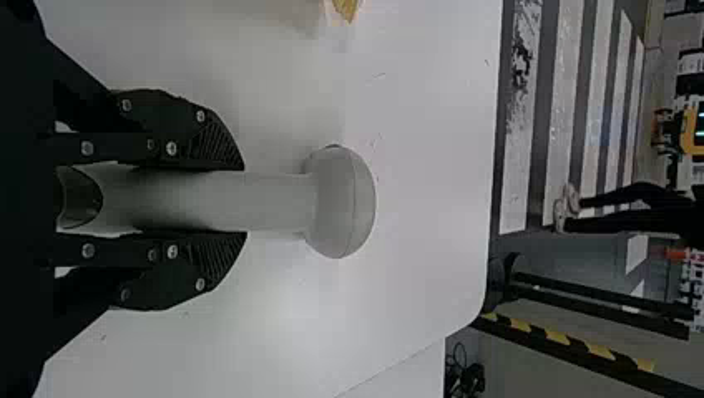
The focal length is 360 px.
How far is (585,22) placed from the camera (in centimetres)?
304.4

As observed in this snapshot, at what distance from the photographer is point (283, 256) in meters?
0.25

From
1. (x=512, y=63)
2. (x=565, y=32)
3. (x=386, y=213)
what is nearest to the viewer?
(x=386, y=213)

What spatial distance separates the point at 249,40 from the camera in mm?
221

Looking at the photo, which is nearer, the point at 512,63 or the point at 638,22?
the point at 512,63

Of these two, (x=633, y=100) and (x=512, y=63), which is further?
(x=633, y=100)

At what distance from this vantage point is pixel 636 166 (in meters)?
5.04

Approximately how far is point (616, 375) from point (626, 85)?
14.822 feet

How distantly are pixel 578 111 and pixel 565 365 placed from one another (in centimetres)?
223.1

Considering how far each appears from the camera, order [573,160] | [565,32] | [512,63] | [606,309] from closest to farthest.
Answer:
[606,309] → [512,63] → [565,32] → [573,160]

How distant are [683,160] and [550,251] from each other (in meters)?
5.74

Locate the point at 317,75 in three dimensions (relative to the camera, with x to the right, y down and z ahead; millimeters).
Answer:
(-28, -88, 258)

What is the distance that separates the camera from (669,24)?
4886 mm

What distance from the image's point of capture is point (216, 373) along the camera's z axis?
226mm

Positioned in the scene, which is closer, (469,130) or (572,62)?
(469,130)

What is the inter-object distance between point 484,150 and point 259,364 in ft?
1.11

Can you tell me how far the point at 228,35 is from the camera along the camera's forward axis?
211mm

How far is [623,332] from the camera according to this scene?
6.366ft

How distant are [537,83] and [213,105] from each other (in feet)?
8.77

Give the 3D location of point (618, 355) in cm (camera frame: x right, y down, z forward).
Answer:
(122.2, 74.4, 167.4)

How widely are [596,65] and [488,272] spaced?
102.78 inches

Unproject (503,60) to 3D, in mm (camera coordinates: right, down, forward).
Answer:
(845, -793, 2074)

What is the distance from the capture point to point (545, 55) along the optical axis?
8.190 ft
